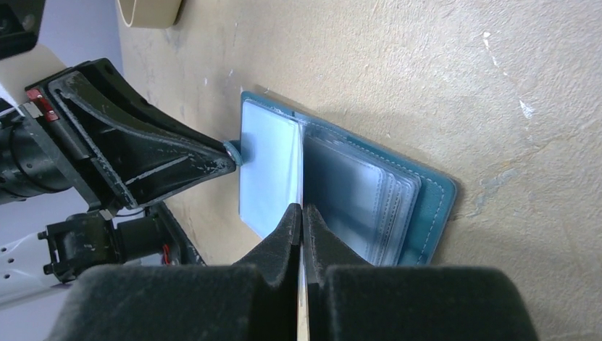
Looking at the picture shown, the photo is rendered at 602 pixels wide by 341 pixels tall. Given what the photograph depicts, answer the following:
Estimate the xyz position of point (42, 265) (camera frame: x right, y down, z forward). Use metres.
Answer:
(-0.325, 0.119, 0.392)

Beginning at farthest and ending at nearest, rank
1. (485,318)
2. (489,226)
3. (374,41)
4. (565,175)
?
(374,41), (489,226), (565,175), (485,318)

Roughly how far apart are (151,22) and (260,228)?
0.23m

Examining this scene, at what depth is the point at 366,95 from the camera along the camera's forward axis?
148mm

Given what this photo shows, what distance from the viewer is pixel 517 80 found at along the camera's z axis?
99mm

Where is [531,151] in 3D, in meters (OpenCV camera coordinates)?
(0.074, -0.006, 0.099)

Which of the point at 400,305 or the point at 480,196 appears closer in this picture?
the point at 400,305

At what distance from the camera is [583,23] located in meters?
0.09

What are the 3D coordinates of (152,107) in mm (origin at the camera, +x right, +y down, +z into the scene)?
(-112, -48, 239)

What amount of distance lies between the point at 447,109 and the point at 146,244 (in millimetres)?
479

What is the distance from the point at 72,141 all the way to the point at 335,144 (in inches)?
6.60

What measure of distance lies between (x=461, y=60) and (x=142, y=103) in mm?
214

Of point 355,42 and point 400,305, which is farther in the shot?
point 355,42

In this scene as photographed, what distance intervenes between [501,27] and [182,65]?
0.31 metres

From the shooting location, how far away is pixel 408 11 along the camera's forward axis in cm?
12.5

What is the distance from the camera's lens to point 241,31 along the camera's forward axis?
230 mm

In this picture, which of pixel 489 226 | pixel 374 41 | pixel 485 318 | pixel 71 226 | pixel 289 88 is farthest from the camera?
pixel 71 226

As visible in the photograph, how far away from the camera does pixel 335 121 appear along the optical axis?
167 mm

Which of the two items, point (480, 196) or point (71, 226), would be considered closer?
point (480, 196)

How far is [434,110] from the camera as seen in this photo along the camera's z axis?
123mm

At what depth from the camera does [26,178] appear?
220mm

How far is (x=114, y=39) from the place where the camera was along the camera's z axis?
0.61m

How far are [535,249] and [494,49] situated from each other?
6.8 centimetres
